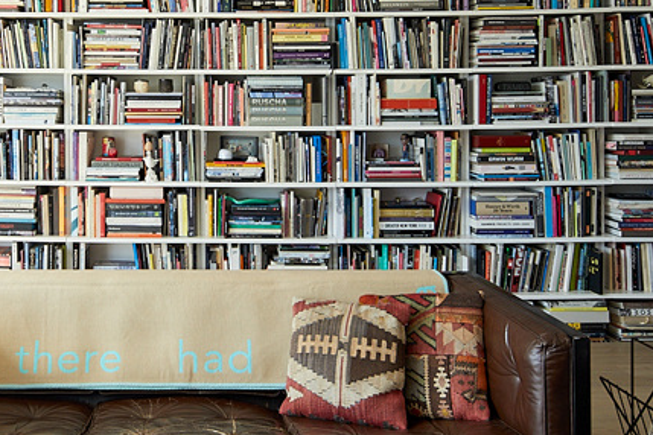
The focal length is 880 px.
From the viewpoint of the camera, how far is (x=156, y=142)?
15.5 feet

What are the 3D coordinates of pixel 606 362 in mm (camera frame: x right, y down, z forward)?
(1330, 693, 4688)

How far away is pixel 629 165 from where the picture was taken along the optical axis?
514 centimetres

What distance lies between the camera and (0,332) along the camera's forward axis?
276 centimetres

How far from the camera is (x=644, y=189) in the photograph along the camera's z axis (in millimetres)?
5300

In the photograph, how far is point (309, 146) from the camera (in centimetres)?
485

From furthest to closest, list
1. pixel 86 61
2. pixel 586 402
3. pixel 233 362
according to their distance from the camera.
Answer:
pixel 86 61 > pixel 233 362 > pixel 586 402

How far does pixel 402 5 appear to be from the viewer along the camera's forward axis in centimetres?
482

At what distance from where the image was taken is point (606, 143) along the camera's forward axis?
16.9ft

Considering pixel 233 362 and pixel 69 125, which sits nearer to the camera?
pixel 233 362

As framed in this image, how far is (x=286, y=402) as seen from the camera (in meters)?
2.69

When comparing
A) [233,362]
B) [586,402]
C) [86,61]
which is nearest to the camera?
[586,402]

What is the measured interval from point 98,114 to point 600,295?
2.89 meters

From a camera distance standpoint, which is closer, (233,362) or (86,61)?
(233,362)

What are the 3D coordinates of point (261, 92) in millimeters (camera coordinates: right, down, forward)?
(-354, -678, 4741)

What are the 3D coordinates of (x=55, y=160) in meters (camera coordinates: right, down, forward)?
(-1.46, -0.30, 4.63)

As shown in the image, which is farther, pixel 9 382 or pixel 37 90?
pixel 37 90

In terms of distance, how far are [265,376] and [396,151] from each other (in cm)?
247

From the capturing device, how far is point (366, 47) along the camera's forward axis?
4848 millimetres

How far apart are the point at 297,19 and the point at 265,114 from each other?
571 mm

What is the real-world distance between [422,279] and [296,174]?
1847mm

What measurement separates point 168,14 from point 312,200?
4.20ft

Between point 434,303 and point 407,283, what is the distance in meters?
0.18
